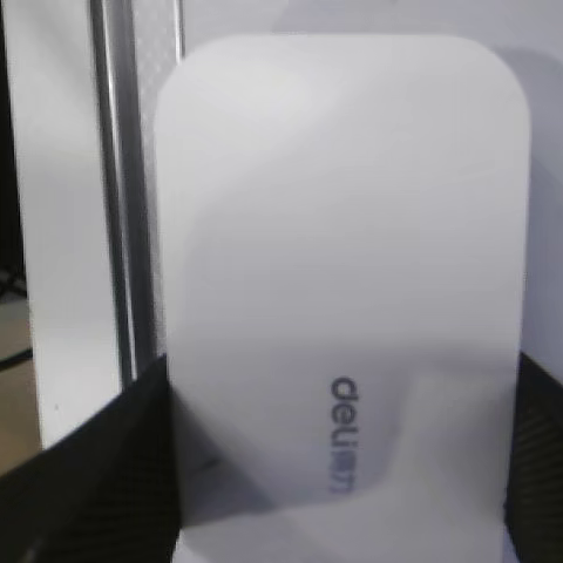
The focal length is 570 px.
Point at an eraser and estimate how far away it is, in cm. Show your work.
Location: (343, 259)
Endpoints: (163, 298), (522, 298)
Size in pixels = 522 − 163 = 359 px
Real size ≈ 5.9 cm
Distance from the camera = focal length × real size / size in pixels = 570 × 5.9 / 359 = 9.4 cm
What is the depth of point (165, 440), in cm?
9.8
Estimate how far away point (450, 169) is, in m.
0.090
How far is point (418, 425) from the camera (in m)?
0.100
